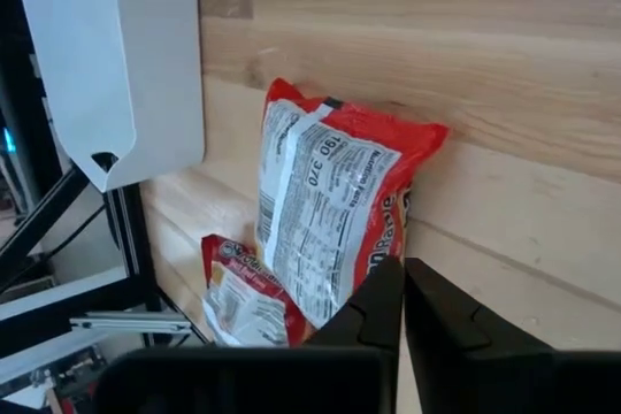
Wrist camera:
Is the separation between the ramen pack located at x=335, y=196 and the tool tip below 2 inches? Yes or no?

No.

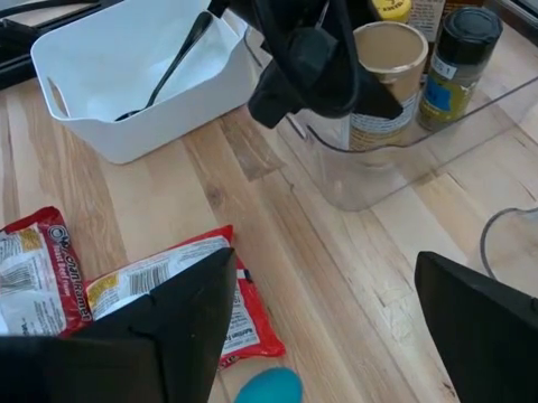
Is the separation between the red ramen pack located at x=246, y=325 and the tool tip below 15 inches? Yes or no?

Yes.

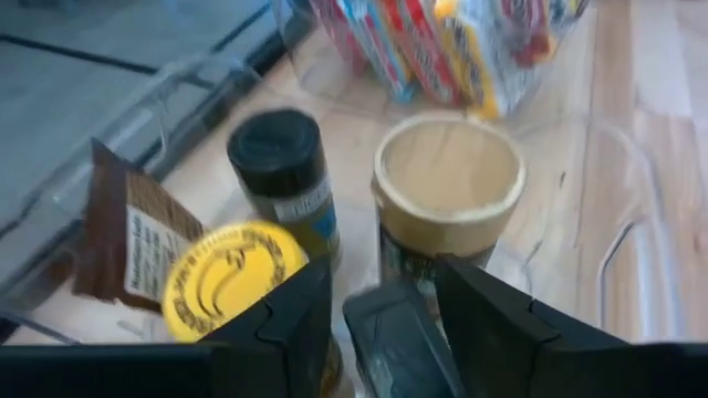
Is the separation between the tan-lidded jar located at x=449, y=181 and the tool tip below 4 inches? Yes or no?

Yes.

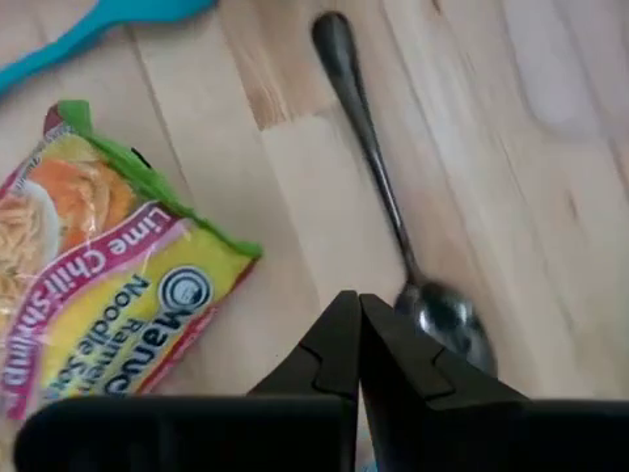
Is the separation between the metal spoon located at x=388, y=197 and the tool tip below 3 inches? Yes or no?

No.

